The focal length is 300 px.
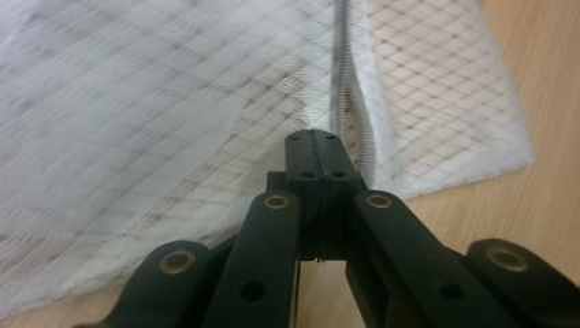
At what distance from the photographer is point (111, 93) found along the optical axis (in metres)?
0.110

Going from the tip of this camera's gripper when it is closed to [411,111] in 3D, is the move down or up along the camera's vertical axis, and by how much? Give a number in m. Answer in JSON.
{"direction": "up", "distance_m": 0.025}

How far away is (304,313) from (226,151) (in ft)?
0.213

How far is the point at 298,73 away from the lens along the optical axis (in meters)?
0.124

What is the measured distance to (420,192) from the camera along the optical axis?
0.120 m

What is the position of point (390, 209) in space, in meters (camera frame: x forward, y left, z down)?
(0.074, -0.025, 0.011)

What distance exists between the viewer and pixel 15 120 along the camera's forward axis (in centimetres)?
10.3

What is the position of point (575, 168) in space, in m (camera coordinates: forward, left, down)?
(0.135, -0.131, 0.002)

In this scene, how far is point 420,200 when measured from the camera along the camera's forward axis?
4.71 inches

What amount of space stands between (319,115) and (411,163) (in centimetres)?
4.4

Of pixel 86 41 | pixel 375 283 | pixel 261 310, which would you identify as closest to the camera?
pixel 261 310

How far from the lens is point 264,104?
0.121 m

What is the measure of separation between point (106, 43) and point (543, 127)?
19.4 cm

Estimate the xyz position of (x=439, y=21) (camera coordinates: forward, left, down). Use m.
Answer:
(0.143, -0.072, -0.069)

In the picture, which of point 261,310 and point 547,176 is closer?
point 261,310

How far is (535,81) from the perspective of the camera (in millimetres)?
144

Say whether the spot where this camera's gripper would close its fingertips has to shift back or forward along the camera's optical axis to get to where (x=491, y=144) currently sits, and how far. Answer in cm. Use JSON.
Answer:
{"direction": "forward", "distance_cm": 2.0}

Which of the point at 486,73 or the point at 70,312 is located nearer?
the point at 70,312

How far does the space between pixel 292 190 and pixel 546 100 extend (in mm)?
142

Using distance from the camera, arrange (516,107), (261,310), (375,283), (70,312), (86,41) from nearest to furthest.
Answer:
(261,310)
(375,283)
(70,312)
(86,41)
(516,107)

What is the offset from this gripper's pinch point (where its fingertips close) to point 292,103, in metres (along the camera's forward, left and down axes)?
(0.002, 0.009, -0.025)

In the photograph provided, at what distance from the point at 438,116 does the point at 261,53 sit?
81mm

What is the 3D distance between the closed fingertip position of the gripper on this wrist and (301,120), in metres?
0.019

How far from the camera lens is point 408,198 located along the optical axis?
0.390 ft

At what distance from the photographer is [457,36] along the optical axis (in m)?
0.143

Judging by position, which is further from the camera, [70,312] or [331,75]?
[331,75]

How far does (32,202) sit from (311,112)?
100mm
